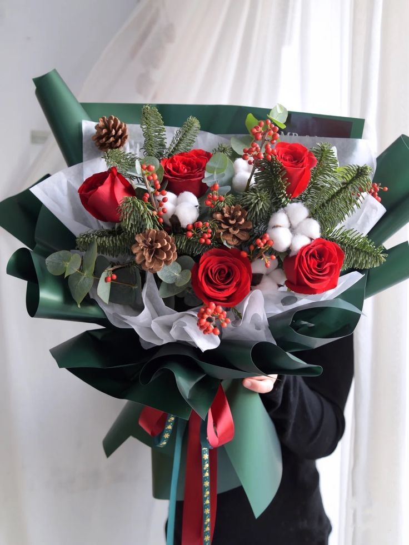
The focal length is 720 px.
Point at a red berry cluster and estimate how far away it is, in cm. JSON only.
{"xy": [157, 191], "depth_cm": 80.1}
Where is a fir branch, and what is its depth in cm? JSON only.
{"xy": [339, 195], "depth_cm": 81.2}
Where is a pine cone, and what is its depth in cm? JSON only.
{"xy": [154, 250], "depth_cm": 77.3}
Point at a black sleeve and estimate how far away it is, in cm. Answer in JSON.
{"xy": [314, 401], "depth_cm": 105.9}
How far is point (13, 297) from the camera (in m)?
1.184
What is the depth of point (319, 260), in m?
0.785
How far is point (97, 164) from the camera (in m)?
0.903
